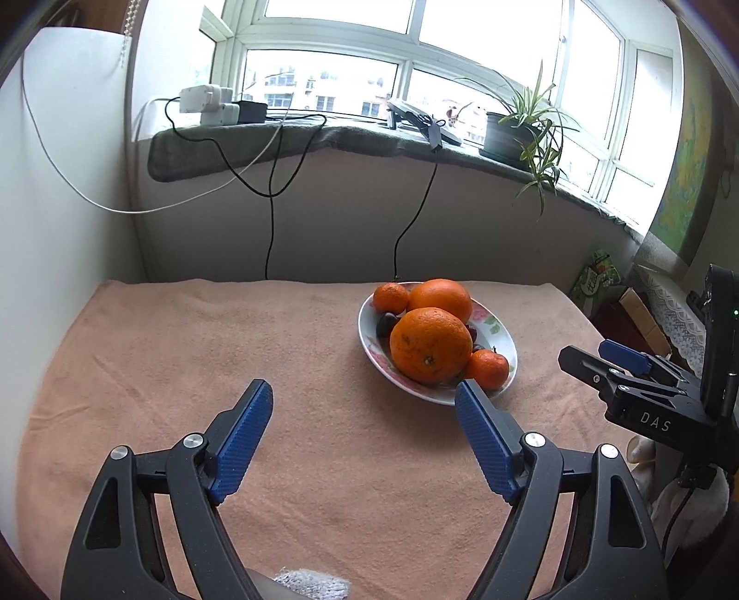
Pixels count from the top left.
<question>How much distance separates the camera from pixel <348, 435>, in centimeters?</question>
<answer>22 centimeters</answer>
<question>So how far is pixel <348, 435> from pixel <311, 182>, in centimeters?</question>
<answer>37 centimeters</answer>
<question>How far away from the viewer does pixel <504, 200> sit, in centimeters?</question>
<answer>51 centimeters</answer>
